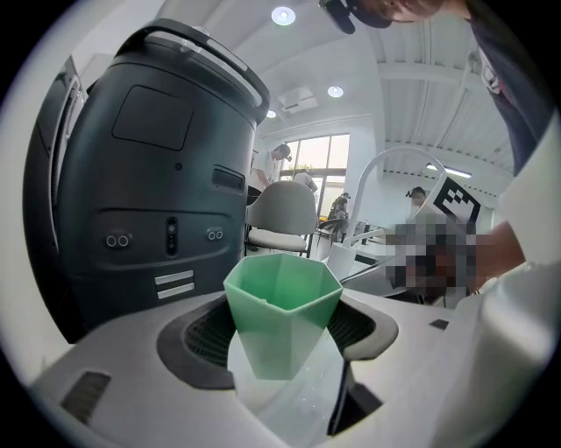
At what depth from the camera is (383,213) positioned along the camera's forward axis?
12.369ft

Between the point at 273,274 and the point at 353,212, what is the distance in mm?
240

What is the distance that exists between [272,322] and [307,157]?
637.7 centimetres

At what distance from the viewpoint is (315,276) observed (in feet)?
0.360

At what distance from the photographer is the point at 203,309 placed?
68mm

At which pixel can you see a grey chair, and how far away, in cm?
[285,210], 66.4 cm

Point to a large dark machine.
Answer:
(149, 175)

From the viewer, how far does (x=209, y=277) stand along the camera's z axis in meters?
0.345

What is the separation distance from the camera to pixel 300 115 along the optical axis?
4767 millimetres

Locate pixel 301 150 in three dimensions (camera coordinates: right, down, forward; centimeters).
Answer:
(101.9, -348.3, 563.8)

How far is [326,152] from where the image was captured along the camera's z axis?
4.932 metres

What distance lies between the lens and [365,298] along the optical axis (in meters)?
0.075

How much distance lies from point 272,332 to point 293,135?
7196 mm

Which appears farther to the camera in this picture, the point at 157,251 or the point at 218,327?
the point at 157,251

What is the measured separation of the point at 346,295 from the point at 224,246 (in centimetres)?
37.1

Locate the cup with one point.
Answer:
(282, 308)

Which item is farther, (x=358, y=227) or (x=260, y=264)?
(x=358, y=227)

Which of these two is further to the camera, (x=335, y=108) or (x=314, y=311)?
(x=335, y=108)

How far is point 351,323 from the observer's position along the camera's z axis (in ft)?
0.228

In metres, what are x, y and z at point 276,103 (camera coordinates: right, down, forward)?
(-0.143, -5.048, 4.367)
